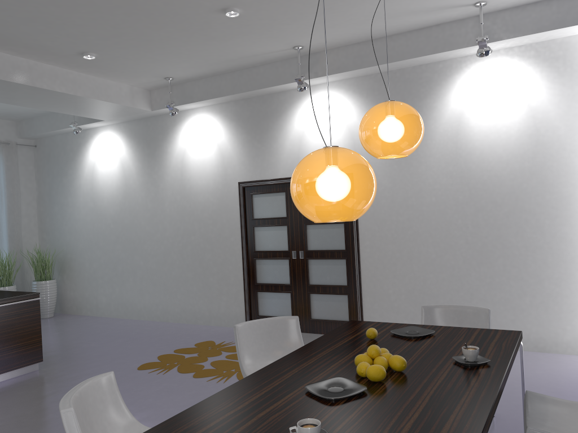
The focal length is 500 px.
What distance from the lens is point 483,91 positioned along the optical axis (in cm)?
540

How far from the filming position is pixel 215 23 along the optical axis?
4.97 meters

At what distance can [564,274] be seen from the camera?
5.07 meters

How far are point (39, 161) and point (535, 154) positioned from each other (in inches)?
323

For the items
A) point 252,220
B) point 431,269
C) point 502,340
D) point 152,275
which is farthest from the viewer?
point 152,275

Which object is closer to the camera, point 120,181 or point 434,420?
point 434,420

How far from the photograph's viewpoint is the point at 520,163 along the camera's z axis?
17.2 ft

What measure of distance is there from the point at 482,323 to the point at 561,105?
8.82 feet

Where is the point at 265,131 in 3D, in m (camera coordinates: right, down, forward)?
(-0.32, -1.15, 6.78)

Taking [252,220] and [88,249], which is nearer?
[252,220]

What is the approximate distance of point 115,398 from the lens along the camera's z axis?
256cm

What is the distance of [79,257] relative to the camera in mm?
8730

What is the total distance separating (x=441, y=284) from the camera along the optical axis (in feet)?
18.6

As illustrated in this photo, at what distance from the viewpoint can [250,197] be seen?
6.95 m

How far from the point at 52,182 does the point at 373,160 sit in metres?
6.07

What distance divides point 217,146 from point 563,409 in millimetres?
5556

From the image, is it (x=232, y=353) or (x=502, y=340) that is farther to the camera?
(x=232, y=353)

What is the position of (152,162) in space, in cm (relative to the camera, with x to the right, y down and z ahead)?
(-213, -84, 781)

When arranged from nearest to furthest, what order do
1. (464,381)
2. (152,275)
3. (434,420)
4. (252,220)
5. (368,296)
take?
1. (434,420)
2. (464,381)
3. (368,296)
4. (252,220)
5. (152,275)

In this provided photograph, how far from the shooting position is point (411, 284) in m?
5.85

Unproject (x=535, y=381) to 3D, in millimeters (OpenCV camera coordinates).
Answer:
(2153, 1439, 4363)

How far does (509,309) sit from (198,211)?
4356 millimetres

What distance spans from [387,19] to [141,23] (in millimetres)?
2445
